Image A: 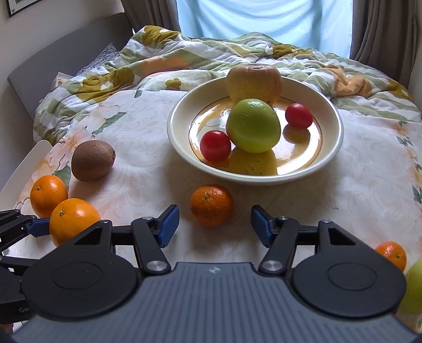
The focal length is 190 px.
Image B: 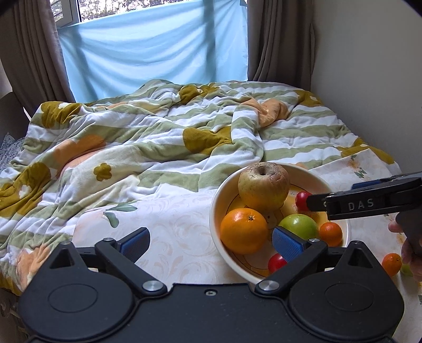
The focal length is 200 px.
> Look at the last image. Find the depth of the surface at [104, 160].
59.7 cm
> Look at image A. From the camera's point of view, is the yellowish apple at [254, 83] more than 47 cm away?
Nope
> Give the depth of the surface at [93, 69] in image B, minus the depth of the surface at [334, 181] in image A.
85.8 cm
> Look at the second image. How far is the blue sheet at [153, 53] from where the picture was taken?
106.8 cm
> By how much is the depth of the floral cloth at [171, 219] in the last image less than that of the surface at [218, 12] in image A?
87.8 cm
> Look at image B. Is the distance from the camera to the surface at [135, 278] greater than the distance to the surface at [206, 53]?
Nope
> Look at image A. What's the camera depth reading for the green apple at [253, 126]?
17.2 cm
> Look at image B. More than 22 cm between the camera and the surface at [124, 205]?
Yep
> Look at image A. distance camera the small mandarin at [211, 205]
14.7 cm
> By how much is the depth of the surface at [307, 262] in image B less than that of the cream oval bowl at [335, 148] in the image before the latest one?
8.2 cm
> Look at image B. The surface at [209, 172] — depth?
52.9 cm
